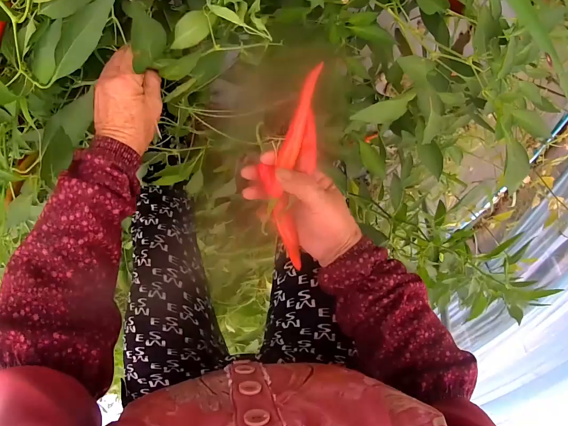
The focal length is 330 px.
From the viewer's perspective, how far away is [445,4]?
28.9cm

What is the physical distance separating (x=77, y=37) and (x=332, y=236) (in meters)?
0.303

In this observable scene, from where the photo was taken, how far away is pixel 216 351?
1.527 feet

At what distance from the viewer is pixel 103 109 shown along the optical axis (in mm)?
268

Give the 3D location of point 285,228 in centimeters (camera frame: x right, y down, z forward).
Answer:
(0.1, 1.8, 37.0)

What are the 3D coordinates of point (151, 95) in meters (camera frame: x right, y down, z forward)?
(-0.129, -0.115, 0.290)

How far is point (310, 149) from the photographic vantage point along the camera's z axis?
1.084 feet

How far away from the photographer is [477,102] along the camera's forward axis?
1.159 ft

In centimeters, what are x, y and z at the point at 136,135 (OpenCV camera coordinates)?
(-13.9, -7.2, 28.3)

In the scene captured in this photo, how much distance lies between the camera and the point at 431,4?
28.6 centimetres

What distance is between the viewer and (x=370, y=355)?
333mm

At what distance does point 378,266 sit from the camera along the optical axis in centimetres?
33.6

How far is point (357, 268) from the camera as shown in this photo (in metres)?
0.320

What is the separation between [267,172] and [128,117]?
0.501 ft
